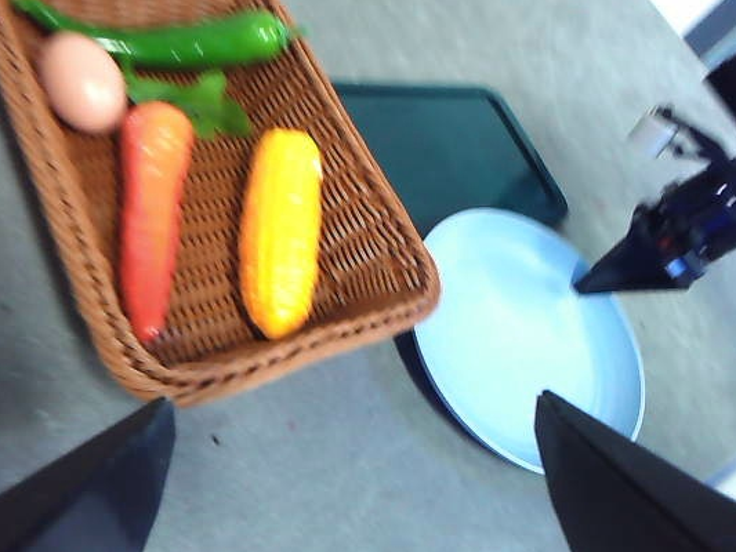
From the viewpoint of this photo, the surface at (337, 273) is 40.0 centimeters away.
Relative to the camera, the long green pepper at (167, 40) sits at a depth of 39.6 centimeters.
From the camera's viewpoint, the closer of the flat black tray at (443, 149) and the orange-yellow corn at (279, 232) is the orange-yellow corn.
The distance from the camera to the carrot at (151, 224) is 32.7 centimeters.
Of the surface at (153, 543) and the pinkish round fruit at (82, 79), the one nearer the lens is the surface at (153, 543).
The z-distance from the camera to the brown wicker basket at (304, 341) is 31.2 centimeters.
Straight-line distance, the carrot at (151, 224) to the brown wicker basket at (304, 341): 10.3 centimeters.
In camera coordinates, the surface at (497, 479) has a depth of 40.4 centimeters.
